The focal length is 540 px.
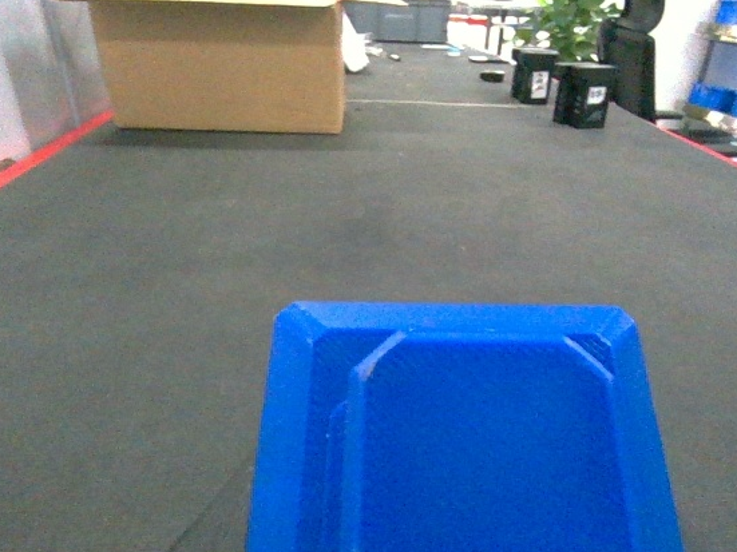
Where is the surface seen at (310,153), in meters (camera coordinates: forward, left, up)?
(1.026, 0.106, 0.228)

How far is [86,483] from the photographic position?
1.157 feet

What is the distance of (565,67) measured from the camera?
48.14 inches

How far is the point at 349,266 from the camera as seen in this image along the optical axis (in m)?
0.627

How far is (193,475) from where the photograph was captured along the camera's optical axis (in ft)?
1.182

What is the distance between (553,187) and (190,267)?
1.949ft

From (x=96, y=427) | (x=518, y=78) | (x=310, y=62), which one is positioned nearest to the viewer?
(x=96, y=427)

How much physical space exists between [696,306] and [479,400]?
601mm

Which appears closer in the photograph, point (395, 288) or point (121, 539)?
point (121, 539)

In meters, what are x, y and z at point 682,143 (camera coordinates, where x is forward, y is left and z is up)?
(1.162, -0.683, 0.288)

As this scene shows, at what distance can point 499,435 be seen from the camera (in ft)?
0.208

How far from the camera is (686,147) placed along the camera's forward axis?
113.2 centimetres

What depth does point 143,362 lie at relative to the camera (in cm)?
46.5

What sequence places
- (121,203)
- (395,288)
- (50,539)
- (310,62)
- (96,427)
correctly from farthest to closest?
(310,62) → (121,203) → (395,288) → (96,427) → (50,539)

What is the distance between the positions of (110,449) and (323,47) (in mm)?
888

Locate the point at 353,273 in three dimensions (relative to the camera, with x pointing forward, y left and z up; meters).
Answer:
(0.614, 0.016, 0.002)

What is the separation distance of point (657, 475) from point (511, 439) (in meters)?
0.017

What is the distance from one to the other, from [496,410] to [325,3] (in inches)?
39.18

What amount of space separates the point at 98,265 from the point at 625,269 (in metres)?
0.613

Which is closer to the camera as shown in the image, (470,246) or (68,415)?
(68,415)

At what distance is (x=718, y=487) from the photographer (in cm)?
35.0

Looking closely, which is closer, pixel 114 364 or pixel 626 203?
pixel 114 364

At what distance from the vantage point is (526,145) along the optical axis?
1135 millimetres
